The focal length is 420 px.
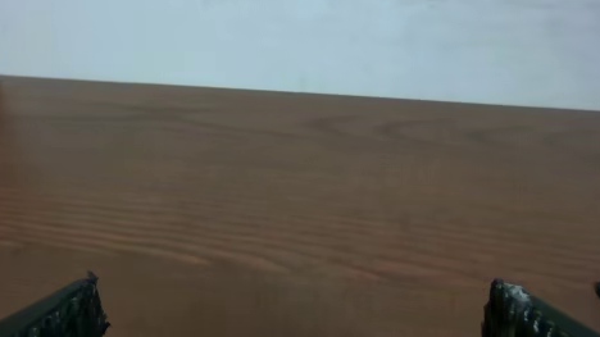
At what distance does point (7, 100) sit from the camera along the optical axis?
0.577m

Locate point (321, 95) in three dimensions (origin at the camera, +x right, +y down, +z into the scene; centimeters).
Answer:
(3.1, -10.8, 61.2)

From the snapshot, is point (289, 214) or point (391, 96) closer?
point (289, 214)

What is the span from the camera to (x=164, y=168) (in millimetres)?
439

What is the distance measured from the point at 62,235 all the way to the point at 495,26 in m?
0.556

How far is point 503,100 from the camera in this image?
0.598 meters

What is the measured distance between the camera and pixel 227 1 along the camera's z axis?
563mm

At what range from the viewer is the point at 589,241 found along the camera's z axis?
35.6 cm

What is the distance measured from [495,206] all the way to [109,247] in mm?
346

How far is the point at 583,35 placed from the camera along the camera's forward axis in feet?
1.773

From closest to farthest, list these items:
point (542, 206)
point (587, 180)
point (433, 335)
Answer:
point (433, 335)
point (542, 206)
point (587, 180)

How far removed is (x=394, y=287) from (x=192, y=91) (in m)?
0.432

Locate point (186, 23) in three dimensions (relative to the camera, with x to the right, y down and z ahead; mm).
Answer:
(-161, -205, 584)

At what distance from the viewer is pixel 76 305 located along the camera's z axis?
0.289ft

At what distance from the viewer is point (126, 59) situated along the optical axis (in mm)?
622

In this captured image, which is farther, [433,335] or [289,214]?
[289,214]

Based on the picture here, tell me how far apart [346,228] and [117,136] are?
0.305m

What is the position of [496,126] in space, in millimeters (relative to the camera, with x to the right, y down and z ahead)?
(257, -55, 541)

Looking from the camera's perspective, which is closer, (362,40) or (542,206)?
(542,206)

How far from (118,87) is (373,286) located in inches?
19.71

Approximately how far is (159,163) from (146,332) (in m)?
0.214

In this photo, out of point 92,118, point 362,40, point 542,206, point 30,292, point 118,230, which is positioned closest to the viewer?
point 30,292

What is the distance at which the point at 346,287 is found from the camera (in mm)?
310
